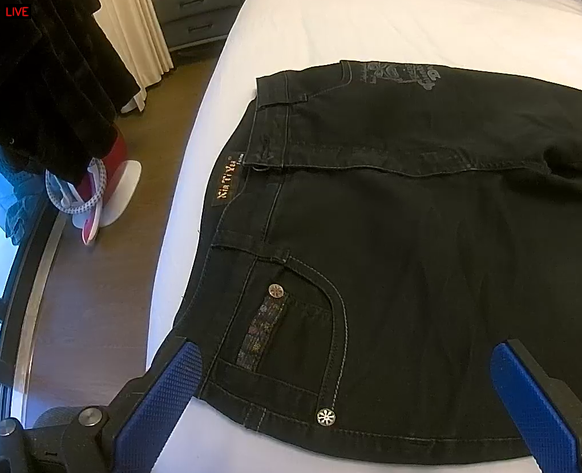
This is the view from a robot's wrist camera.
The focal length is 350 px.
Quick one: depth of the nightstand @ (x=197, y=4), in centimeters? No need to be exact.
The distance from the camera to the nightstand @ (x=197, y=4) comes out to 156 centimetres.
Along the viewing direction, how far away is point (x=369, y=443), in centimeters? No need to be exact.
Point (x=369, y=443) appears at a camera distance of 16 centimetres.
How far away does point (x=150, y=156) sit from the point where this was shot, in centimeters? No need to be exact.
By my estimate, point (x=150, y=156) is 151 centimetres from the camera.
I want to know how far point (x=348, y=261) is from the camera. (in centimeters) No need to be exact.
The depth of point (x=348, y=261) is 22 centimetres.
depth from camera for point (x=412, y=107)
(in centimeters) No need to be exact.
The distance between the lens and point (x=412, y=107) is 32 centimetres.
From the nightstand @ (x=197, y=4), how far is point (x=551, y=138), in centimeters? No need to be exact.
Taking depth into account, the nightstand @ (x=197, y=4) and point (x=551, y=138) are 192 centimetres apart.
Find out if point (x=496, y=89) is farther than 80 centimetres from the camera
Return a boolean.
False
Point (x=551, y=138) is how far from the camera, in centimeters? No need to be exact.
The estimated depth of point (x=551, y=138) from the camera is 25 centimetres.
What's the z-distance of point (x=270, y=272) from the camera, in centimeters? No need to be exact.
The range from the camera to point (x=270, y=272) is 22 centimetres.
